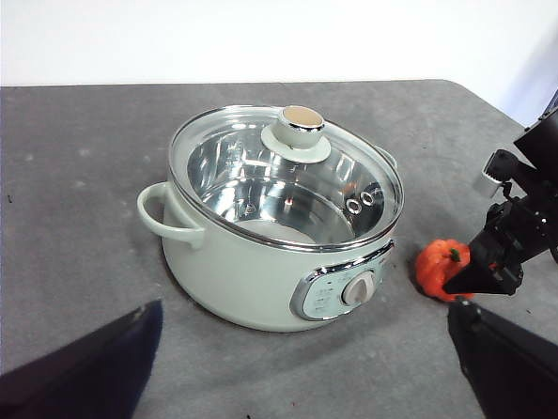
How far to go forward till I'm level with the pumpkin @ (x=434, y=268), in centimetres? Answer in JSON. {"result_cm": 34.7}
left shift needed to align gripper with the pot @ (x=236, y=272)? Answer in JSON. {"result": true}
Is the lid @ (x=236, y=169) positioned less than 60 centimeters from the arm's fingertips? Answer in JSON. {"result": true}
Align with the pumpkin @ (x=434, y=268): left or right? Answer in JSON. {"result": "right"}
